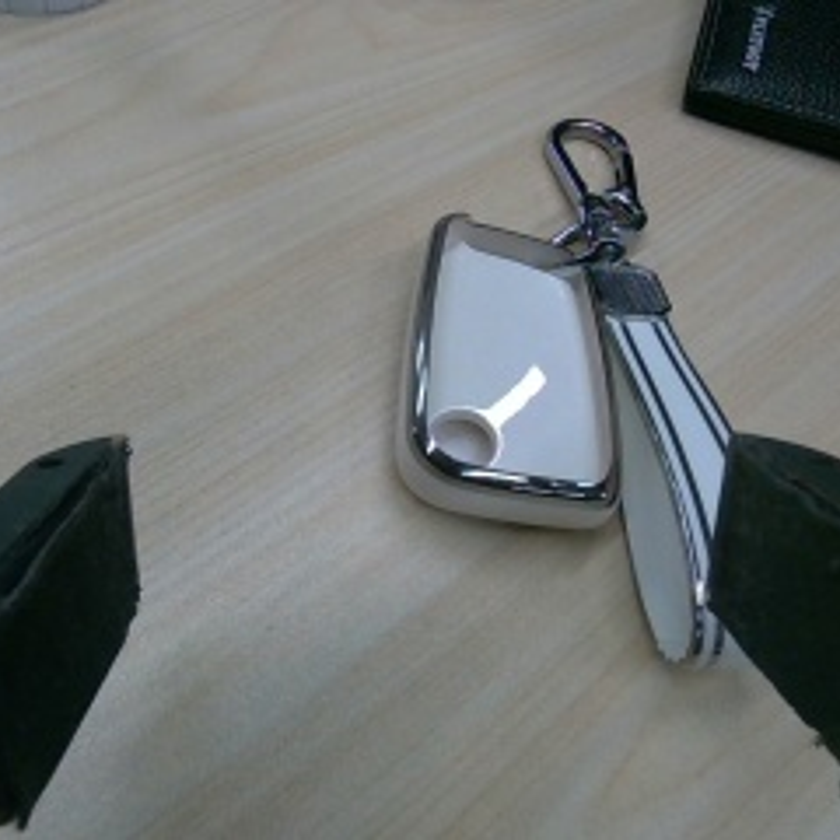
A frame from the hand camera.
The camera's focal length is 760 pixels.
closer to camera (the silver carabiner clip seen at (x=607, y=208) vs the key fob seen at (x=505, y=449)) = the key fob
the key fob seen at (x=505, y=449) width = 3.9 cm
